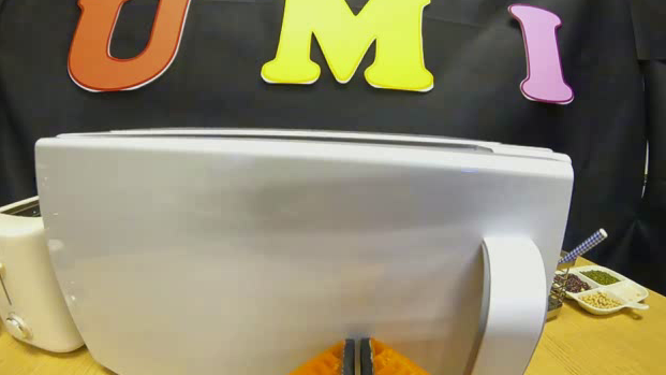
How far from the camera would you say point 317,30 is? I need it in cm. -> about 60.6 cm
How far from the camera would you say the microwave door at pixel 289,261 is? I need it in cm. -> about 13.7 cm
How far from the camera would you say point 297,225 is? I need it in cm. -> about 13.4 cm
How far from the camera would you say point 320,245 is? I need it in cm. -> about 13.4 cm
